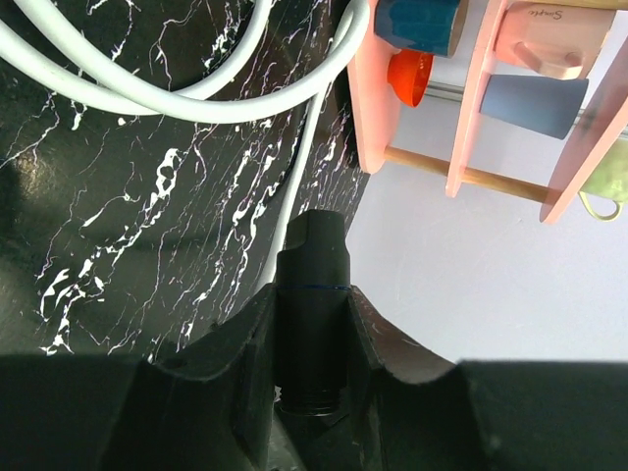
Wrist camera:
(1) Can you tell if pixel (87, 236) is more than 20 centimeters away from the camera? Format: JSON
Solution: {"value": true}
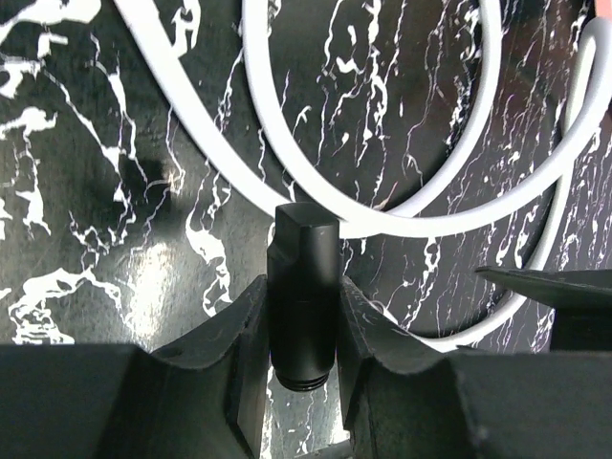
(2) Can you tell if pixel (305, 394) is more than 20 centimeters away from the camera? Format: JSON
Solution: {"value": true}
